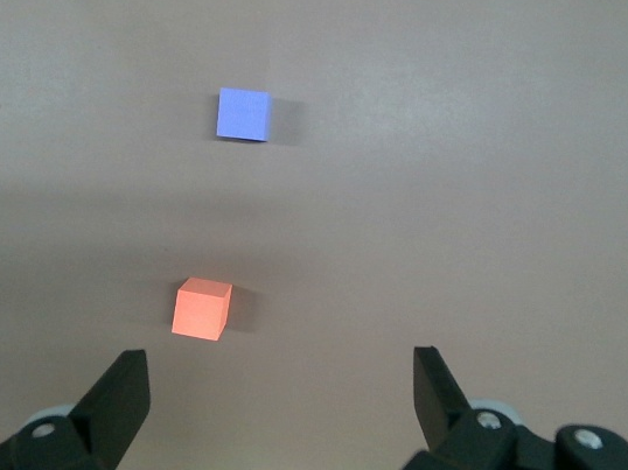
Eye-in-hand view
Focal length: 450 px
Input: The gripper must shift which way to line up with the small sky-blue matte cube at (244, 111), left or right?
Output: Left.
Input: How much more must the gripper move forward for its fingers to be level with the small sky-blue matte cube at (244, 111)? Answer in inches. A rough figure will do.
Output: 16 inches.
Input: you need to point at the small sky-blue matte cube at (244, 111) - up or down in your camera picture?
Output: Up.
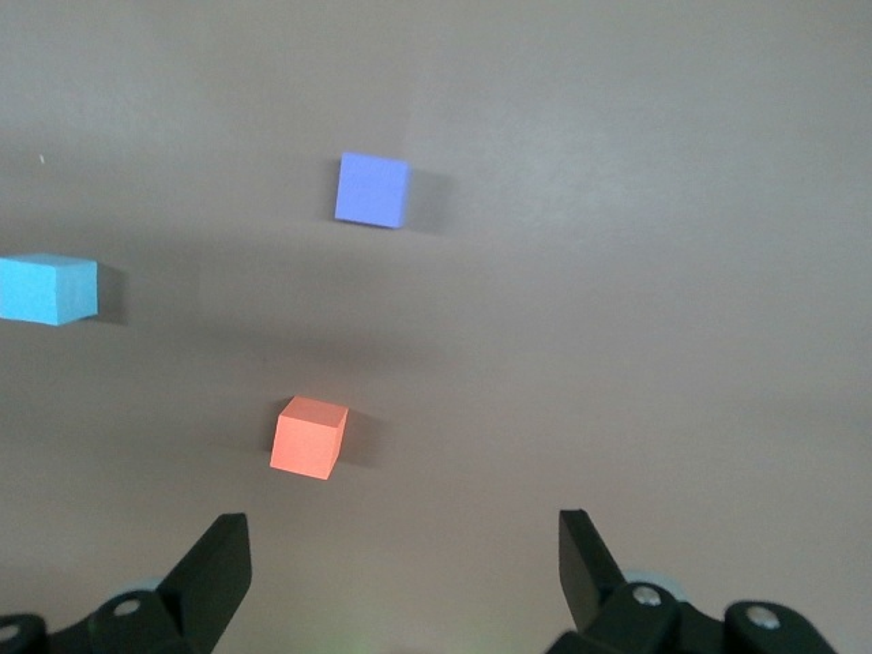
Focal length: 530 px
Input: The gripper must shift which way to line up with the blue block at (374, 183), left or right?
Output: Left.
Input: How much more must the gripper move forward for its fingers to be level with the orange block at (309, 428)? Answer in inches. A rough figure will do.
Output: 15 inches.
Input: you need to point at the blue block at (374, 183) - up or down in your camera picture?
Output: Up.
